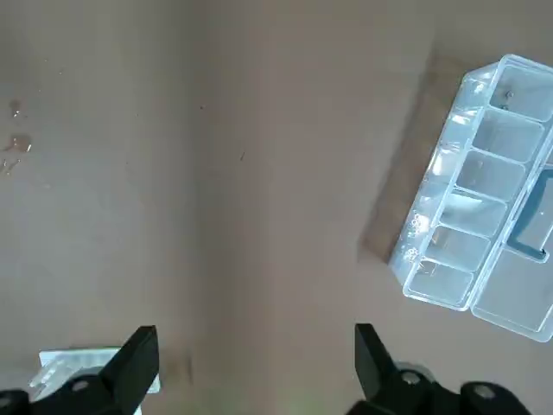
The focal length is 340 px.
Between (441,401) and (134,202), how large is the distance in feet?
1.860

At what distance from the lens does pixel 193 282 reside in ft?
2.004

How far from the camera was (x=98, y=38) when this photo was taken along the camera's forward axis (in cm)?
51.0

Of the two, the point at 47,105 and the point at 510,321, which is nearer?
the point at 47,105

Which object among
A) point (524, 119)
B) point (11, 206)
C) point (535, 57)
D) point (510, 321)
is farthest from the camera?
point (510, 321)

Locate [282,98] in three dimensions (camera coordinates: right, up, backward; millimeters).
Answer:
(9, 176, -532)

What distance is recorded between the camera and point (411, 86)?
527 mm

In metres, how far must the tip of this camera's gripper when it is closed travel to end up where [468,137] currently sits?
0.429

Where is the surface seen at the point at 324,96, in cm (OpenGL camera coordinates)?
(7.4, 17.9, -53.1)

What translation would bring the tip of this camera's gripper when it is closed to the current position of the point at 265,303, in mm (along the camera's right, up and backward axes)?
(-14, -120, -466)

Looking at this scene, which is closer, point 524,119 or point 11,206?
point 524,119

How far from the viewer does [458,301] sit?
0.498 m

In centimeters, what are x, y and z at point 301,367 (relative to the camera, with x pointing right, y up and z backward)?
(4.6, -31.3, -65.7)

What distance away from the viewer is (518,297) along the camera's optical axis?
618 millimetres

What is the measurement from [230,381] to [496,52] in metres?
0.746

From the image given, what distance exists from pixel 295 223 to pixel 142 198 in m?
0.268

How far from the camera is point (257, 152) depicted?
55.3 centimetres

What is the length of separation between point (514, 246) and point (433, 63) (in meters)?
0.308

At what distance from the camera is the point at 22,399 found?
0.093m

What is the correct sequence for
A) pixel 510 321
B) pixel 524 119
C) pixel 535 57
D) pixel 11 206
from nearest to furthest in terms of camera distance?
1. pixel 524 119
2. pixel 535 57
3. pixel 11 206
4. pixel 510 321

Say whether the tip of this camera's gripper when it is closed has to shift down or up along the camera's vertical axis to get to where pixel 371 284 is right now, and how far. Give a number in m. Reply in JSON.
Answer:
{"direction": "down", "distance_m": 0.085}

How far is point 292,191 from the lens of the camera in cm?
56.9

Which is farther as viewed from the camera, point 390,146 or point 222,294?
point 222,294

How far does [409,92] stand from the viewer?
0.530m

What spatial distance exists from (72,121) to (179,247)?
0.270 metres

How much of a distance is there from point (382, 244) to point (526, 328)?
335mm

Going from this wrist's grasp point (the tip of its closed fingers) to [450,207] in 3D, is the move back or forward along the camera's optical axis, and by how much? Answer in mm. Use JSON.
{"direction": "forward", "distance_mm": 315}
